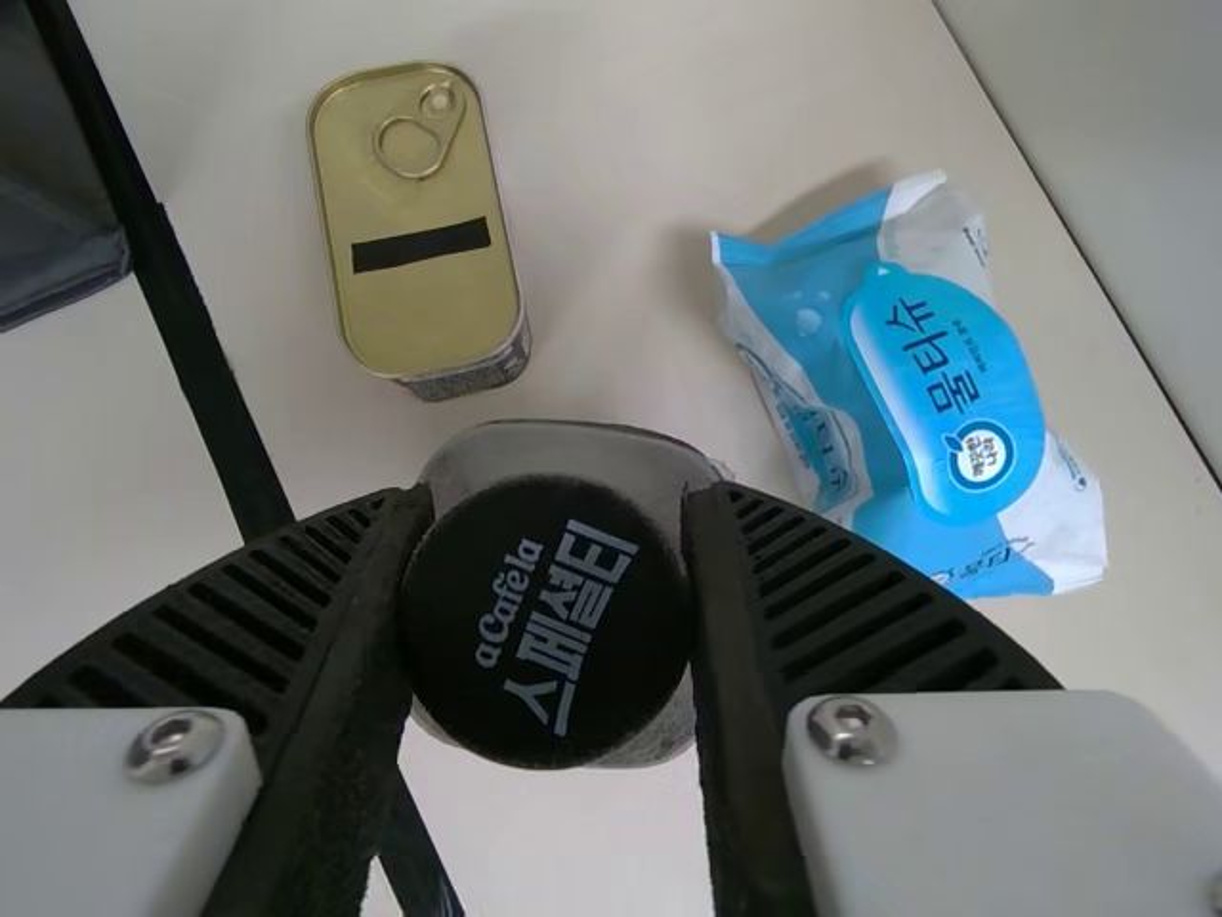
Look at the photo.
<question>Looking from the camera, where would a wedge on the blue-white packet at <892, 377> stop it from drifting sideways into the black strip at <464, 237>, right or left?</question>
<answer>left</answer>
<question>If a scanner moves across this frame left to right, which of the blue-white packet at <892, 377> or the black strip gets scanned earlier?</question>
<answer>the black strip</answer>
